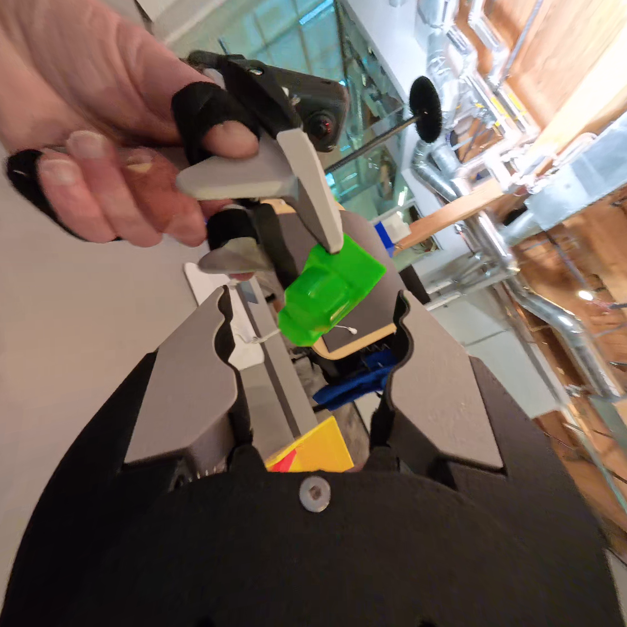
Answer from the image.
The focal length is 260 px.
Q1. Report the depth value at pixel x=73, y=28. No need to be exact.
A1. approximately 4 inches

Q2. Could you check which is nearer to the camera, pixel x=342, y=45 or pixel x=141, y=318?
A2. pixel x=141, y=318

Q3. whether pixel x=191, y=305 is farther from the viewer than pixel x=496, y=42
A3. no

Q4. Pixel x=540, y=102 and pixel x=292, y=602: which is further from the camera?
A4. pixel x=540, y=102

